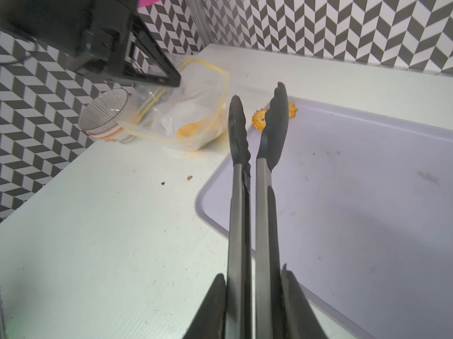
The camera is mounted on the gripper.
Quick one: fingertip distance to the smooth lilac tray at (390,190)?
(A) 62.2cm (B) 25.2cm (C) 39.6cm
(B) 25.2cm
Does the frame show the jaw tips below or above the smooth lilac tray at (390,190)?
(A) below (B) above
(A) below
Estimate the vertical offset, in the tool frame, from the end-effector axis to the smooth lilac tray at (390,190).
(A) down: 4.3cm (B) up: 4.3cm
(A) down: 4.3cm
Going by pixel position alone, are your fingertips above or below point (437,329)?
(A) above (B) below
(A) above
